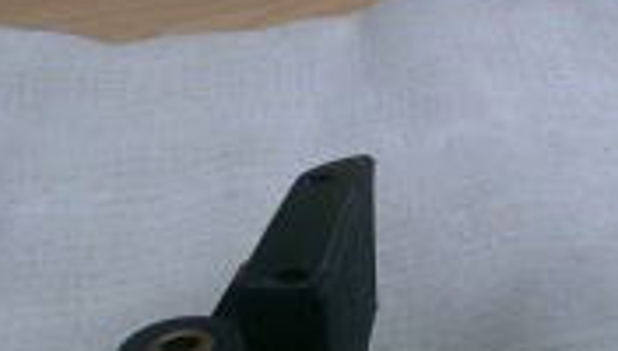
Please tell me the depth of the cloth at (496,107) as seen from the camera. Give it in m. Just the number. 0.156
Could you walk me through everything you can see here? A pale woven fabric fills most of the view, with a strip of light wood grain showing along the upper left. A dark, angular piece with small holes in it juts up from the bottom edge, probably part of the gripper. Beside it is a rounded dark part with a brownish ring.
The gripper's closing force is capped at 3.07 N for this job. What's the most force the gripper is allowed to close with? 3.07 N
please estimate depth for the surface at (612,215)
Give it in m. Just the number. 0.142
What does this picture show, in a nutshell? It shows a dark gripper-like part over a plain fabric spread on a wooden-looking surface.
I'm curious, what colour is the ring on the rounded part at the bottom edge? The ring is a brownish gold.
